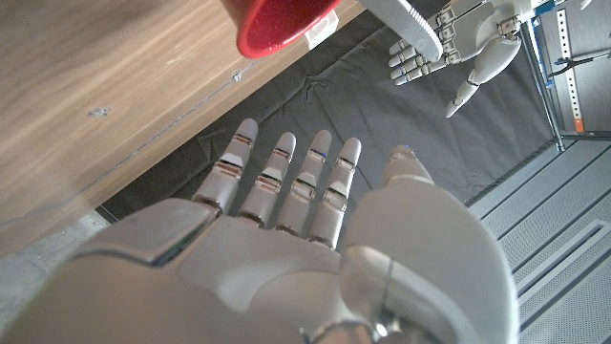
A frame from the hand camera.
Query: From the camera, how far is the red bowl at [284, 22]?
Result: Looks like 13.3 cm.
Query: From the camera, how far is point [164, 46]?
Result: Looks like 20.7 cm.
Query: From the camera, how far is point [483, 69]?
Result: Looks like 32.9 cm.
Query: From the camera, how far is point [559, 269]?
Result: Looks like 120.7 cm.
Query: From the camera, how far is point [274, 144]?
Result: Looks like 74.5 cm.
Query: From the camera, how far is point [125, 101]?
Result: Looks like 24.9 cm.
